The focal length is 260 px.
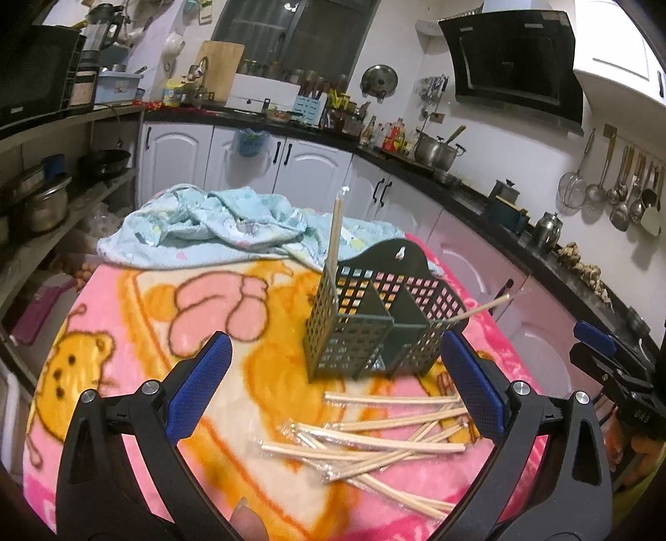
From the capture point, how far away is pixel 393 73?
1568mm

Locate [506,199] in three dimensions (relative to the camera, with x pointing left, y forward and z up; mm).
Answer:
(-795, 947, 300)

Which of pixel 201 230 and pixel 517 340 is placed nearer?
pixel 201 230

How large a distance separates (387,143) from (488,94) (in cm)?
78.3

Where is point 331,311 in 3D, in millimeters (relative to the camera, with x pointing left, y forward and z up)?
(1, 235, -43)

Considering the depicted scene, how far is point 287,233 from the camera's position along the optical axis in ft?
1.556

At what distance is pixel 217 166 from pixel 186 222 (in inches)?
39.46

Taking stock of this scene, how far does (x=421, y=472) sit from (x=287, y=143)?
144.8 centimetres

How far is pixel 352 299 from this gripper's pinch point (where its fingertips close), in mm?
185

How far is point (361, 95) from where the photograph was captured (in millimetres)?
1689

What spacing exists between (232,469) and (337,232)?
0.259 meters

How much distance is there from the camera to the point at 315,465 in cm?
18.8

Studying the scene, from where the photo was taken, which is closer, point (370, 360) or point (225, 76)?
point (370, 360)

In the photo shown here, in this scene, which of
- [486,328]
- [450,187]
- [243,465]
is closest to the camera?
[243,465]

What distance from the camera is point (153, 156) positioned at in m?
1.053

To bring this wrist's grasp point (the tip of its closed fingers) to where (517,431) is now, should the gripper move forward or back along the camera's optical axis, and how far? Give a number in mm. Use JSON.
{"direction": "back", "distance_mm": 85}

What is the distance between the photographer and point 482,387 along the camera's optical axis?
0.232 feet

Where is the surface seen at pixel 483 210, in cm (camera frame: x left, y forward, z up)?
(-53.6, 78.8, 19.4)

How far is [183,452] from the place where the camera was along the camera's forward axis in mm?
154

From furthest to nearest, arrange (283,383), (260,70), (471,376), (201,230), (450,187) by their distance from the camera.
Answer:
(260,70), (450,187), (201,230), (283,383), (471,376)

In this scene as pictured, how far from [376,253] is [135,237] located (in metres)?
0.393

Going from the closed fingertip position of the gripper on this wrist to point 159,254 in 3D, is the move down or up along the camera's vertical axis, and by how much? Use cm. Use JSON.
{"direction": "up", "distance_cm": 5.2}

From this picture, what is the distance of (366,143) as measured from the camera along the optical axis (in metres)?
1.774

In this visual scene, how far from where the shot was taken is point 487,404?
0.065m

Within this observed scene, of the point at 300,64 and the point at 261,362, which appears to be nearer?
the point at 261,362

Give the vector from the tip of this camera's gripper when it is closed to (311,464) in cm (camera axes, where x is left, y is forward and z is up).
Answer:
(2.0, 5.8, -15.4)

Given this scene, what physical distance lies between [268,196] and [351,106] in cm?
152.3
